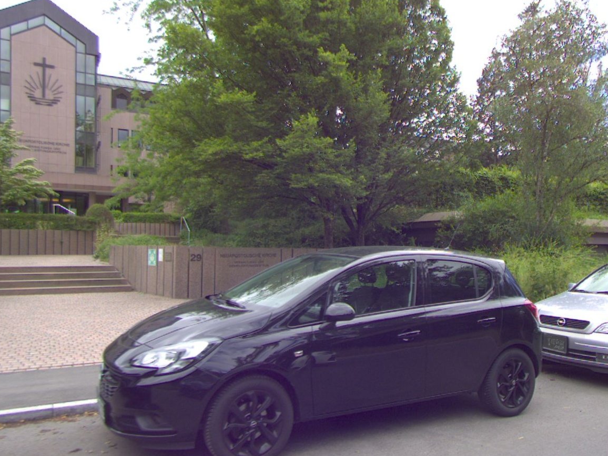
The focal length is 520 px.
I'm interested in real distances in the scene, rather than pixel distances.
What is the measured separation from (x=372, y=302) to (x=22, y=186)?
19754 mm

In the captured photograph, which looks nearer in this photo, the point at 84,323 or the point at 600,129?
the point at 84,323

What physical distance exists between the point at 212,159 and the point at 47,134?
32.4m

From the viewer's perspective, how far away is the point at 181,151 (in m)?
16.1

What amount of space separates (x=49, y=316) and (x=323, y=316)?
6.72 metres

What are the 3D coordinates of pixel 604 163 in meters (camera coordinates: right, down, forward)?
(10.56, -2.18, 17.59)

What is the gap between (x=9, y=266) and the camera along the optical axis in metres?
13.8

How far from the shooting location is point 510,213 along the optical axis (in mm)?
19641

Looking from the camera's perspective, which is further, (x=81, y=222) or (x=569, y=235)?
(x=81, y=222)

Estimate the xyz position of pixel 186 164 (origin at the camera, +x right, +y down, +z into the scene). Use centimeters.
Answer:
(-296, -153, 1348)

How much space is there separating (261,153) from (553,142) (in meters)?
10.2

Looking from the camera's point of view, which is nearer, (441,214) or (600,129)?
(600,129)

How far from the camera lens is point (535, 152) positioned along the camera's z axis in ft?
53.7

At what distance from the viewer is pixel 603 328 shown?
18.3 feet

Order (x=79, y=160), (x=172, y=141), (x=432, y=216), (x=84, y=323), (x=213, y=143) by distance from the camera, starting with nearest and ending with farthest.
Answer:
(x=84, y=323) → (x=213, y=143) → (x=172, y=141) → (x=432, y=216) → (x=79, y=160)

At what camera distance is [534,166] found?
52.9ft

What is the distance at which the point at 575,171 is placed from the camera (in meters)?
16.2

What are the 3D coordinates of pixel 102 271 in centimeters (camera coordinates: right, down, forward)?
(-543, 114, 1445)

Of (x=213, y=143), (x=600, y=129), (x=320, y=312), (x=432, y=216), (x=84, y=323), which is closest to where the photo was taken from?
(x=320, y=312)

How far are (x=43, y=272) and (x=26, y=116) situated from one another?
32301mm

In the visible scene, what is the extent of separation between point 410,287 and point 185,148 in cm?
1319

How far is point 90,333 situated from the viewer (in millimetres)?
7464

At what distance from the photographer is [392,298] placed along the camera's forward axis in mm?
4463
